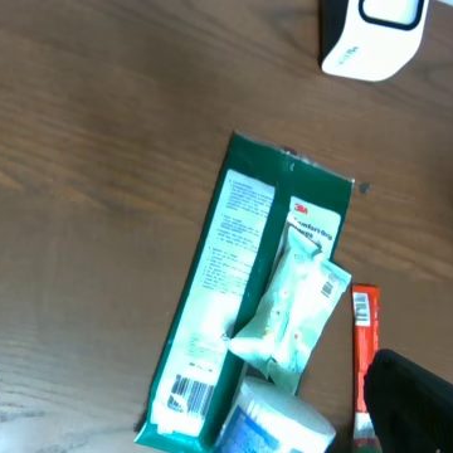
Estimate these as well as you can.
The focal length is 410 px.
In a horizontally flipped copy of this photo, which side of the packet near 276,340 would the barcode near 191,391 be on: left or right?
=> right
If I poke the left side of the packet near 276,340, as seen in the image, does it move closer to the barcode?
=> no
